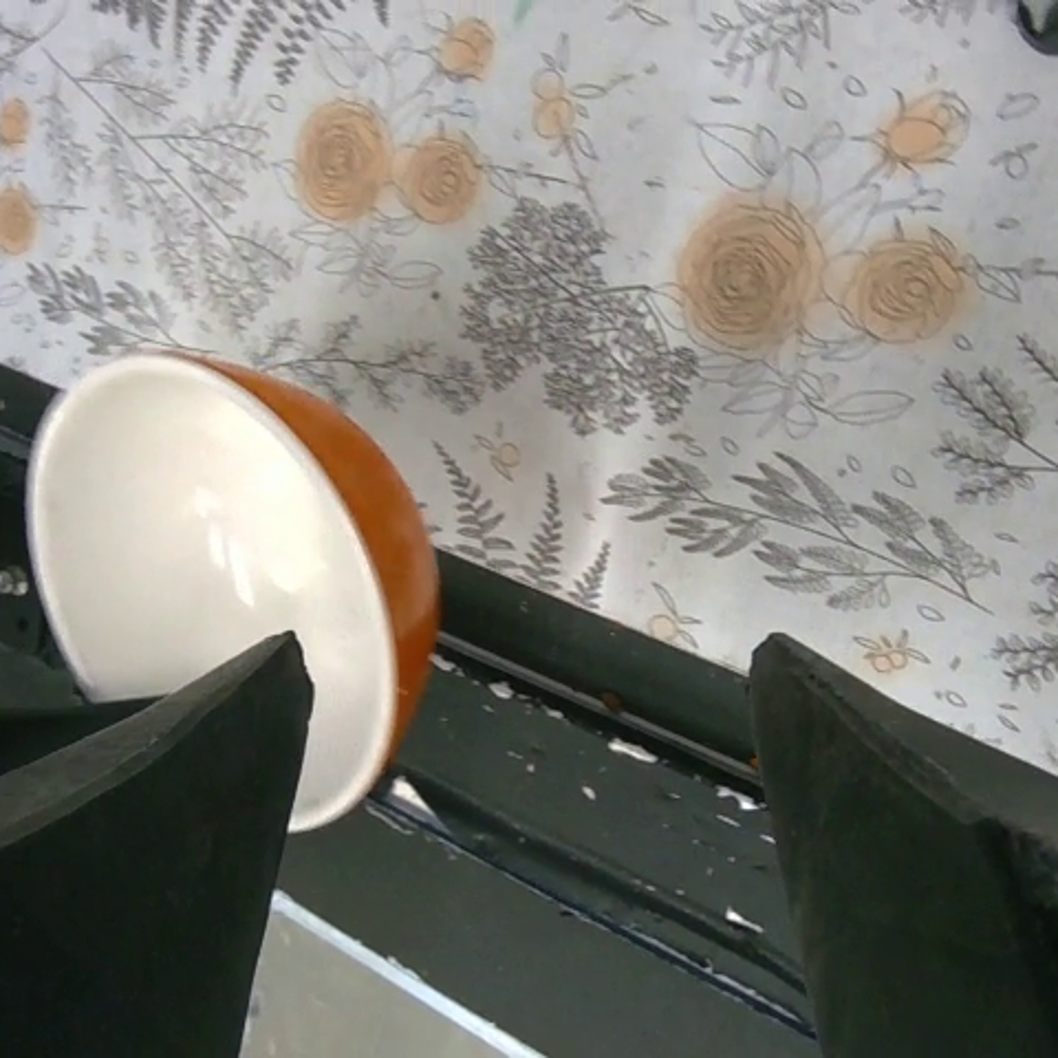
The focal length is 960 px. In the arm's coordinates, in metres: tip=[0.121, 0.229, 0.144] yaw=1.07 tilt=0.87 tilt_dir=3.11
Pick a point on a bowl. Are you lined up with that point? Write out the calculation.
Bowl: at (228, 523)
Going straight down, the gripper lands at: (763, 547)
Error right in the picture ≈ -0.114 m
Error up in the picture ≈ 0.011 m
Picture right, in the arm's axes = (cos(yaw), sin(yaw)) = (cos(1.07), sin(1.07)) = (0.480, 0.877)
Picture up, in the arm's axes = (-sin(yaw), cos(yaw)) = (-0.877, 0.480)
Move = error right × picture right + error up × picture up = -0.114 × (0.480, 0.877) + 0.011 × (-0.877, 0.480) = (-0.064, -0.095) m
Goal = tip + move = (0.121, 0.229) + (-0.064, -0.095) = (0.057, 0.134) m
Length of the move = √((-0.064)² + (-0.095)²) = 0.115 m
Lined up (within 0.02 m)? 0.115 ≥ 0.02, so no
